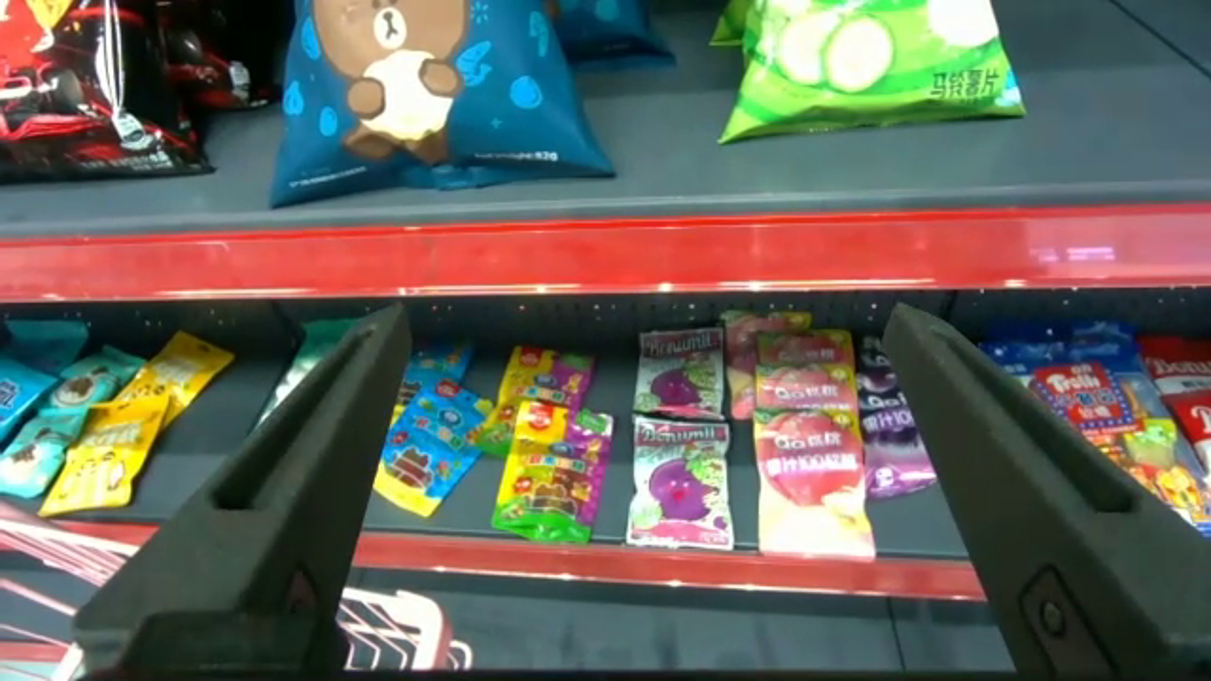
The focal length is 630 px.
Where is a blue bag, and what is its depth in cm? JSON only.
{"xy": [473, 122], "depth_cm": 33.2}
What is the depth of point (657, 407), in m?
0.73
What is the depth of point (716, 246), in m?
0.33
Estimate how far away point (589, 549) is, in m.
0.64
